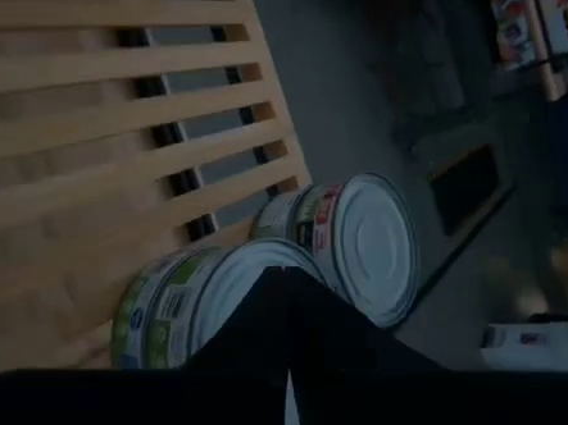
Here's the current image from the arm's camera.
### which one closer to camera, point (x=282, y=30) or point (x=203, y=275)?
point (x=203, y=275)

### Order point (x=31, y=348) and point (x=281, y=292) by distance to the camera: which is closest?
point (x=281, y=292)

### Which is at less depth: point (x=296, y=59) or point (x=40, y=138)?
point (x=40, y=138)

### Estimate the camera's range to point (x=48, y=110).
17.4 cm

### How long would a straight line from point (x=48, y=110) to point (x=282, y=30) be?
172.6 cm

